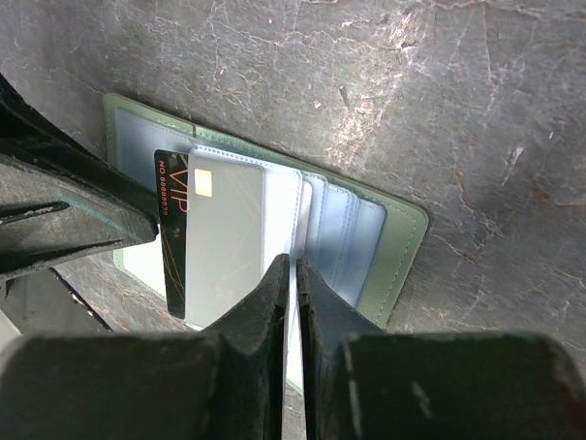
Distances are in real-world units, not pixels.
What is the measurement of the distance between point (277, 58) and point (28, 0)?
0.524 ft

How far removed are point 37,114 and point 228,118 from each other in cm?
9.1

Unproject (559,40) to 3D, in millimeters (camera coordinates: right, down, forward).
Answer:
(68, -46, 95)

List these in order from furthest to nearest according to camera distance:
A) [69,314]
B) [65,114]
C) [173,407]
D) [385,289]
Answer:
[69,314] > [65,114] > [385,289] > [173,407]

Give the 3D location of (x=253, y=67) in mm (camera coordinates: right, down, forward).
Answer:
(-15, -58, 143)

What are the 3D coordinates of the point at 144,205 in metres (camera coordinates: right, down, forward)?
(-0.070, -0.007, 0.180)

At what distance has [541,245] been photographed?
112 millimetres

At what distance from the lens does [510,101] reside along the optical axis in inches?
4.10

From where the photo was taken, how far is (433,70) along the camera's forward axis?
4.41 inches

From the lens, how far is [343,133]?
0.437 feet

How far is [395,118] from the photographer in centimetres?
12.2

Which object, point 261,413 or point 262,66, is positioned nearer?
point 261,413

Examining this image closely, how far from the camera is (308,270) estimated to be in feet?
0.41

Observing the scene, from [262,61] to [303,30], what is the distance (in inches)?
0.79

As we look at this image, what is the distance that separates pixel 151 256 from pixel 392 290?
5.44 inches

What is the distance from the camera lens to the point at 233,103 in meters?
0.15

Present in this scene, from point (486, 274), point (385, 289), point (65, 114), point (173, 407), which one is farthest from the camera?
point (65, 114)

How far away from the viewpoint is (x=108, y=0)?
171mm

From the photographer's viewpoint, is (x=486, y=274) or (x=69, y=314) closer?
(x=486, y=274)

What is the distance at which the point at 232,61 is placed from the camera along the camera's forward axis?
0.482 feet

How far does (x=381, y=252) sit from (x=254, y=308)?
6.4cm

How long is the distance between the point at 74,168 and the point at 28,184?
0.080 ft
